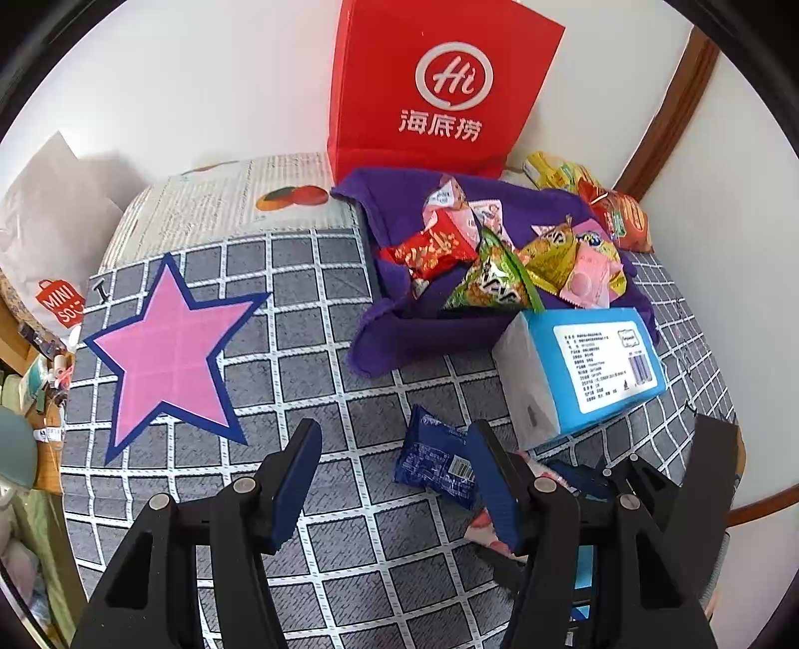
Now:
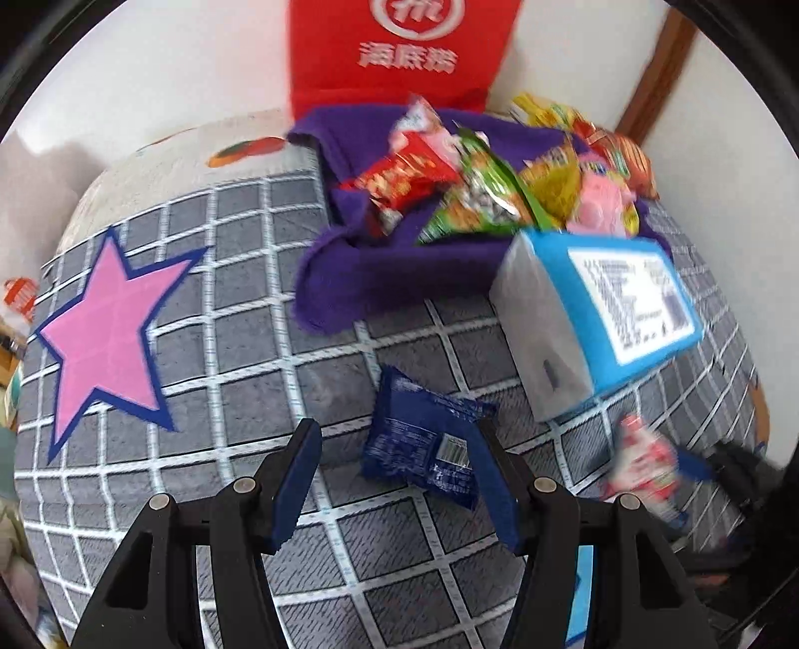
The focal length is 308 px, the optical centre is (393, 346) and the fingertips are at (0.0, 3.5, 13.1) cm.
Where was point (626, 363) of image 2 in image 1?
[588, 411]
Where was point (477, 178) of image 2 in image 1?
[491, 268]
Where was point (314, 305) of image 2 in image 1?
[364, 356]
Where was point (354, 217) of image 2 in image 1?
[399, 293]
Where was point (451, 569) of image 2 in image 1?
[453, 553]
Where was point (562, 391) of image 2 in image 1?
[539, 429]
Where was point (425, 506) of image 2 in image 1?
[437, 506]
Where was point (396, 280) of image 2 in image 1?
[425, 343]
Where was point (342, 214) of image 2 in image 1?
[387, 287]
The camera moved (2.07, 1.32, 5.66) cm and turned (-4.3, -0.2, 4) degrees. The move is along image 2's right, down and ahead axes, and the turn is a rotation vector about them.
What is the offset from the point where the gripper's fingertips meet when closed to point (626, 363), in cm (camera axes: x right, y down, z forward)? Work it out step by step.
In image 1: (588, 411)
Lens distortion: too large to triangulate
Depth ≈ 11.2 cm
Right of the camera ≈ 10.8 cm
Down from the camera ≈ 0.8 cm
From the fingertips = (right, down, depth) - fingertips = (10.8, 0.8, 11.2) - (0.0, 3.5, 13.1) = (10.8, -2.7, -1.9) cm
Would the fingertips close on that exact spot? no
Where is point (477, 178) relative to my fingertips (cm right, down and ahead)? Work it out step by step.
In image 1: (491, 268)
Lens distortion: too large to triangulate
Depth ≈ 13.4 cm
Right of the camera ≈ 4.2 cm
Down from the camera ≈ -8.4 cm
From the fingertips = (right, down, depth) - fingertips = (4.2, -8.4, 13.4) - (0.0, 3.5, 13.1) = (4.2, -11.9, 0.3) cm
Would the fingertips close on that exact spot? no
